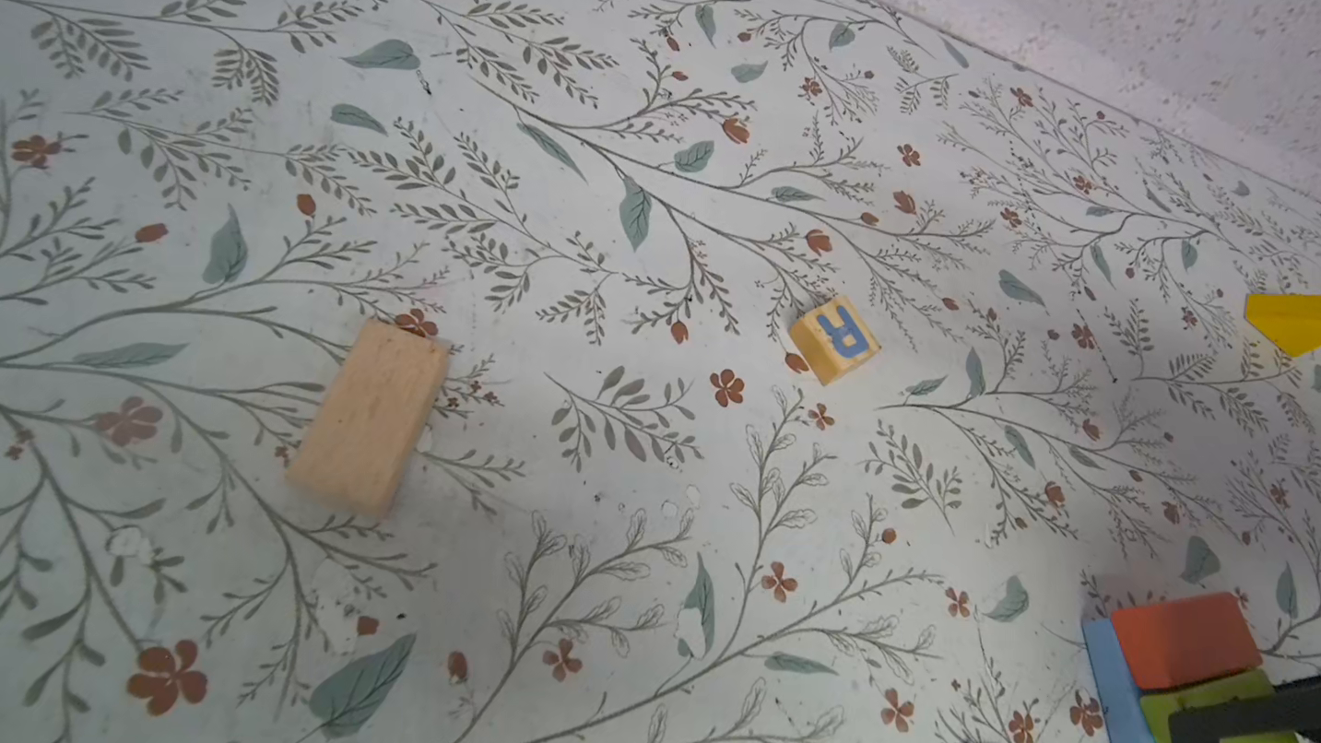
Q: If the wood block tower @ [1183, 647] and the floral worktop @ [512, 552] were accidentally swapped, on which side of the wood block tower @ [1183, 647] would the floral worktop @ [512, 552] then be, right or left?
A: right
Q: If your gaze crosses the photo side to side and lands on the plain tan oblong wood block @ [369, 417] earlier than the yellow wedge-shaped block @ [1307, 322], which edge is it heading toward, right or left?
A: right
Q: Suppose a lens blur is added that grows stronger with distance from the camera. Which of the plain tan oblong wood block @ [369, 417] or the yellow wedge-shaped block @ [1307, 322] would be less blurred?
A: the plain tan oblong wood block
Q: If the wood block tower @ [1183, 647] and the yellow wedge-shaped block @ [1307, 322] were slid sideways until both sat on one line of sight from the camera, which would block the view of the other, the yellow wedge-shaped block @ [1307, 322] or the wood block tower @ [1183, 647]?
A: the wood block tower
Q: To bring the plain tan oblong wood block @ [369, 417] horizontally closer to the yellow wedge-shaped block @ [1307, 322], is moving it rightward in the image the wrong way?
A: no
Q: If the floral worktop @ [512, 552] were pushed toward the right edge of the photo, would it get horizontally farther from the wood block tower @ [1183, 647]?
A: no
